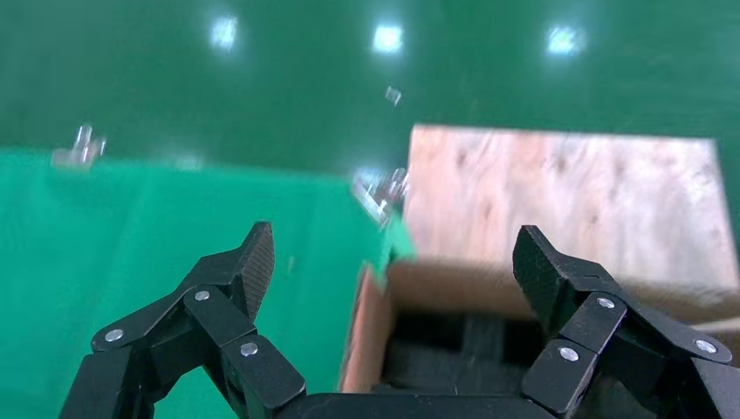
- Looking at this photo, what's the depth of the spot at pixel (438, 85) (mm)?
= 585
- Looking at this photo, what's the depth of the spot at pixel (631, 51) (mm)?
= 557
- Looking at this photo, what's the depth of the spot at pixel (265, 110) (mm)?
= 615
